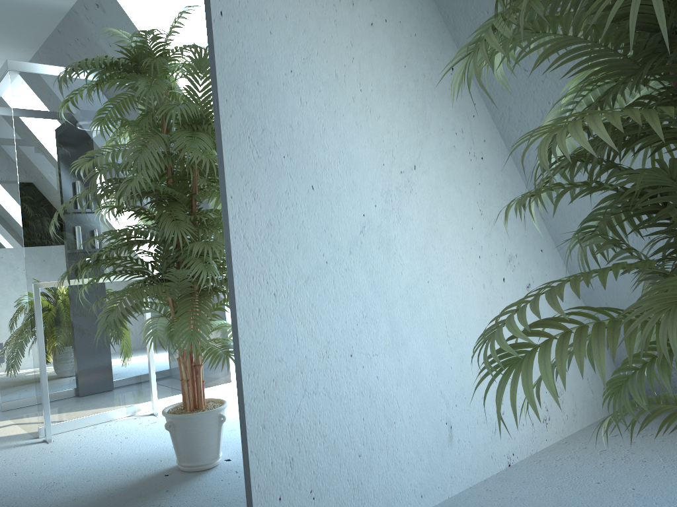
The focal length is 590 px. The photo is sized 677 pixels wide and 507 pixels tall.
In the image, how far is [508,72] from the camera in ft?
7.07

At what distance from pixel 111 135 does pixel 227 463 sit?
0.86 m

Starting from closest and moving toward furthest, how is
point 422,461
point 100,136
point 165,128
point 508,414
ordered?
point 100,136
point 165,128
point 422,461
point 508,414

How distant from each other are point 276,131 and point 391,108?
49cm

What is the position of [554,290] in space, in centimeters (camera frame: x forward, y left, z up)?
(89, -33, -6)

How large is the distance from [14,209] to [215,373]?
0.61 metres

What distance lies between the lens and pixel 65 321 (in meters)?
1.28

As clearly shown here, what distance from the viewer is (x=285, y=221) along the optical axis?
65.1 inches

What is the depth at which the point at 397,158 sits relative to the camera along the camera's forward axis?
196cm

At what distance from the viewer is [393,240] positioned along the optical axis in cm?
193

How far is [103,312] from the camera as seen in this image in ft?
4.37

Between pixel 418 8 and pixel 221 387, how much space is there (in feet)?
4.81

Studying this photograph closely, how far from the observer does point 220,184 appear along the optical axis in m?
1.54

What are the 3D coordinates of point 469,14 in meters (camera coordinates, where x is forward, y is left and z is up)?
(2.09, -0.47, 0.85)

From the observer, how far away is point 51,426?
1249 millimetres

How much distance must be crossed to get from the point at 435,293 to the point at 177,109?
1.06 metres

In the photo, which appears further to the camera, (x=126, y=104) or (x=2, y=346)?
(x=126, y=104)

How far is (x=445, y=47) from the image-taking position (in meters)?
2.16

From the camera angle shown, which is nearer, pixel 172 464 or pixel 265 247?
pixel 172 464

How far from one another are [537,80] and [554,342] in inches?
43.8

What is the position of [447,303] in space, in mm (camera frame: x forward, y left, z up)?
(2086, -387, -178)

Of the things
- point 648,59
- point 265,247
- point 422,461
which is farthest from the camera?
point 422,461
